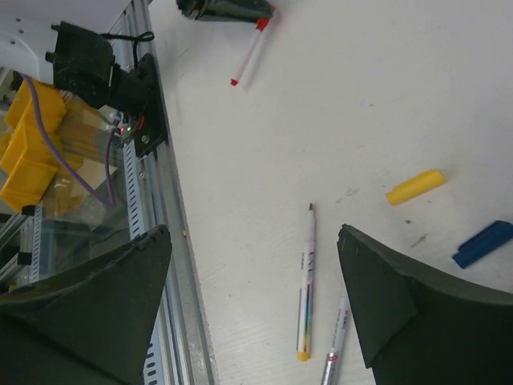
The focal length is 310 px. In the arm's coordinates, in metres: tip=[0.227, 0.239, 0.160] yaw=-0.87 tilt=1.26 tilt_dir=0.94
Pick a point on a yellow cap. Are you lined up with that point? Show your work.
Yellow cap: pixel (428, 180)
Going straight down, the gripper lands at: (358, 256)
Gap right in the picture ≈ 0.062 m
Gap up in the picture ≈ 0.051 m
Picture right, in the arm's axes = (cos(yaw), sin(yaw)) = (cos(-0.87), sin(-0.87)) = (0.645, -0.764)
Picture up, in the arm's axes = (-sin(yaw), cos(yaw)) = (0.764, 0.645)
Move = gap right × picture right + gap up × picture up = 0.062 × (0.645, -0.764) + 0.051 × (0.764, 0.645) = (0.079, -0.014) m
Goal = tip + move = (0.227, 0.239) + (0.079, -0.014) = (0.306, 0.225) m
Distance to move = √(0.079² + (-0.014)²) = 0.080 m
Lined up (within 0.02 m)? 0.080 ≥ 0.02, so no
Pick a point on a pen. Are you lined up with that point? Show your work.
Pen: pixel (307, 258)
Going straight down, the gripper lands at: (358, 256)
Gap right in the picture ≈ -0.045 m
Gap up in the picture ≈ 0.001 m
Picture right, in the arm's axes = (cos(yaw), sin(yaw)) = (cos(-0.87), sin(-0.87)) = (0.645, -0.764)
Picture up, in the arm's axes = (-sin(yaw), cos(yaw)) = (0.764, 0.645)
Move = gap right × picture right + gap up × picture up = -0.045 × (0.645, -0.764) + 0.001 × (0.764, 0.645) = (-0.028, 0.035) m
Goal = tip + move = (0.227, 0.239) + (-0.028, 0.035) = (0.199, 0.274) m
Distance to move = √((-0.028)² + 0.035²) = 0.045 m
Lined up (within 0.02 m)? 0.045 ≥ 0.02, so no
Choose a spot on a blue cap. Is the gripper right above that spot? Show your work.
Blue cap: pixel (498, 234)
Going straight down, the gripper lands at: (358, 256)
Gap right in the picture ≈ 0.095 m
Gap up in the picture ≈ 0.007 m
Picture right, in the arm's axes = (cos(yaw), sin(yaw)) = (cos(-0.87), sin(-0.87)) = (0.645, -0.764)
Picture up, in the arm's axes = (-sin(yaw), cos(yaw)) = (0.764, 0.645)
Move = gap right × picture right + gap up × picture up = 0.095 × (0.645, -0.764) + 0.007 × (0.764, 0.645) = (0.067, -0.068) m
Goal = tip + move = (0.227, 0.239) + (0.067, -0.068) = (0.294, 0.171) m
Distance to move = √(0.067² + (-0.068)²) = 0.095 m
Lined up (within 0.02 m)? 0.095 ≥ 0.02, so no
